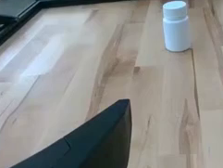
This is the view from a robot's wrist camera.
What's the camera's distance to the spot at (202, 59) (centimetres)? It's roughly 40.1 cm from the lens.
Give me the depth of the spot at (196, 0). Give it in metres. Approximately 0.585 m.
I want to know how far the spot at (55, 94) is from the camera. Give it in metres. I'd estimate 0.422 m.
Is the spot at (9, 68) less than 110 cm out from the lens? Yes.
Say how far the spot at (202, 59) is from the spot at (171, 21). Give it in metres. I'd say 0.072 m.
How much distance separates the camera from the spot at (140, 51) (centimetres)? Somewhere near 46.0 cm.
